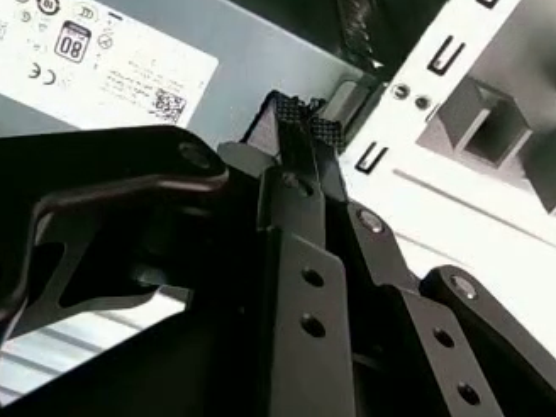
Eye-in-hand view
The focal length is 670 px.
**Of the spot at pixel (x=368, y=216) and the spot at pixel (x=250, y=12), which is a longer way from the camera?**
The spot at pixel (x=250, y=12)

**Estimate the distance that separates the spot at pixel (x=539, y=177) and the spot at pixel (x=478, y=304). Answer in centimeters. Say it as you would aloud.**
Thirty centimetres

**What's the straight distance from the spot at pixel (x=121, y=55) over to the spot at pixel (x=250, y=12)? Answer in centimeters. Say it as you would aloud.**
Four centimetres

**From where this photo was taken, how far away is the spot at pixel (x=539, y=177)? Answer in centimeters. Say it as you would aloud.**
Thirty-nine centimetres

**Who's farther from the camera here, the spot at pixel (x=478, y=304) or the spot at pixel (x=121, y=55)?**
The spot at pixel (x=121, y=55)

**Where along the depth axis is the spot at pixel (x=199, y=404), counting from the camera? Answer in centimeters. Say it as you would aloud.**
Eight centimetres

